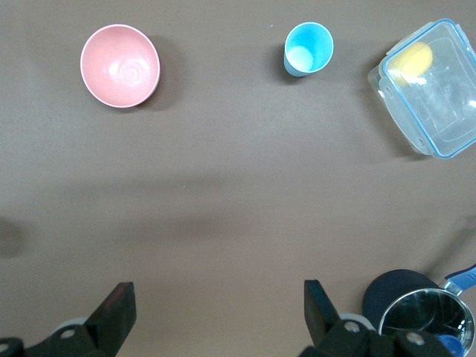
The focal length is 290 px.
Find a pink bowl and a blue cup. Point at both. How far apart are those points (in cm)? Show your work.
Pink bowl: at (120, 59), depth ≈ 51.7 cm
Blue cup: at (309, 42), depth ≈ 49.7 cm
Offset in the image plane ≈ 33.9 cm
Depth offset = 51.7 - 49.7 = 2.0 cm
Distance = √(offset in the image plane² + depth offset²) = √(33.9² + 2.0²) = 34.0 cm
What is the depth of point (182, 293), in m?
0.595
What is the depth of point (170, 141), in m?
0.552
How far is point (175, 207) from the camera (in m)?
0.570
